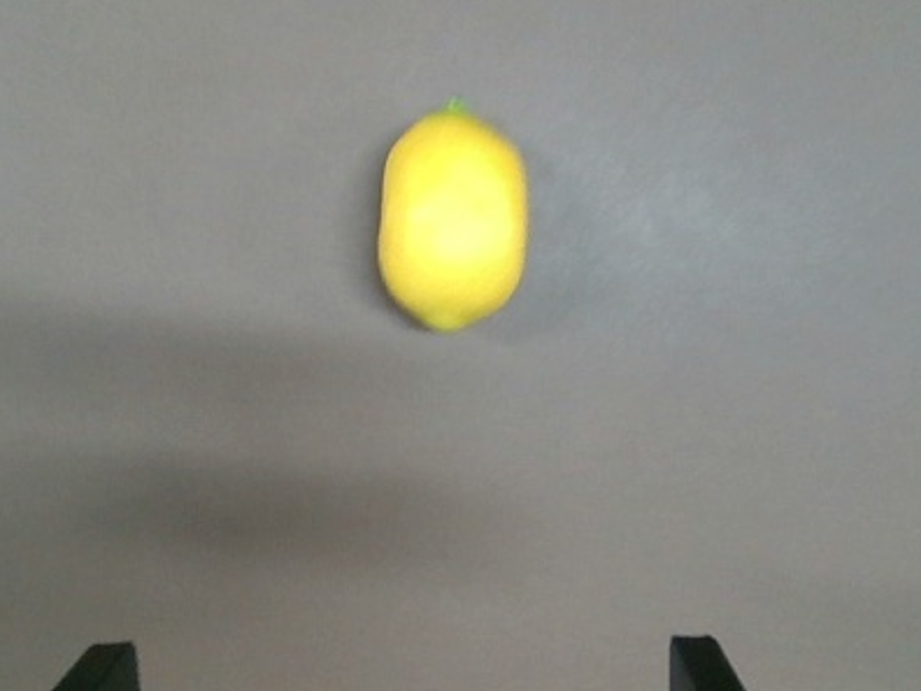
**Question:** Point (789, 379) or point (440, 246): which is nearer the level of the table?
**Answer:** point (789, 379)

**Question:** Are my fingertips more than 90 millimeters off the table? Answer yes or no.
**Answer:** yes

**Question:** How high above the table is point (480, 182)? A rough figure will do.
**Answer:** about 61 millimeters

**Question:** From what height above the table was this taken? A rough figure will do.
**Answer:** about 395 millimeters

